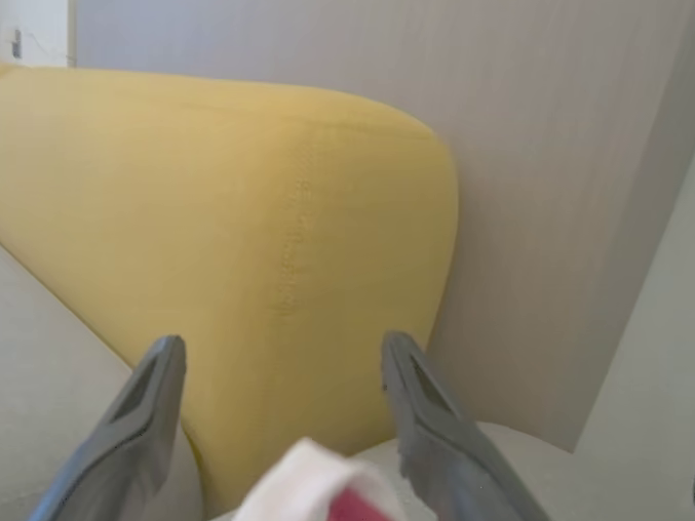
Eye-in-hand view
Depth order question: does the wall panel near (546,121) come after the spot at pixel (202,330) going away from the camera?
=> Yes
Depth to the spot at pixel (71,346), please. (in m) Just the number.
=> 0.566
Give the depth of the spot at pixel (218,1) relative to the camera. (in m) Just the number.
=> 0.974
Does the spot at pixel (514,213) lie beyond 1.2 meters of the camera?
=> No
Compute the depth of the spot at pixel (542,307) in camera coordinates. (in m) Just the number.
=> 0.616
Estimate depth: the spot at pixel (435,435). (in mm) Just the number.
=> 79
